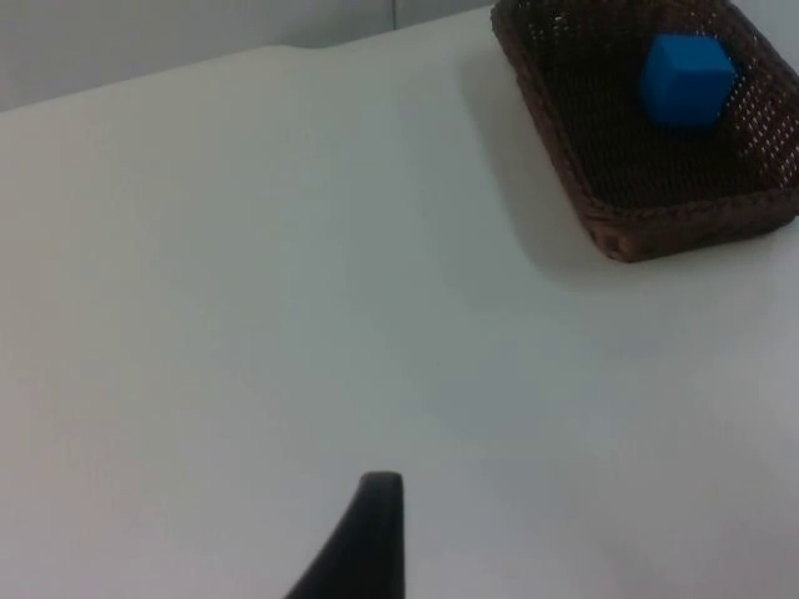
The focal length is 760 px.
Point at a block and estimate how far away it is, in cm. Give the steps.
Position in the image: (686, 81)
Edge pixels: (682, 127), (694, 36)
Size in pixels = sqrt((694 - 682)^2 + (127 - 36)^2) = 92 px
Actual size ≈ 6.9 cm
Distance = focal length * actual size / size in pixels = 760 * 6.9 / 92 = 57.0 cm
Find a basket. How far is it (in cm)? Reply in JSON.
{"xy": [649, 238], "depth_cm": 48.9}
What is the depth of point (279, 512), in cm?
42.3
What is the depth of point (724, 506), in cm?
42.0
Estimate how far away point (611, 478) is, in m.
0.432
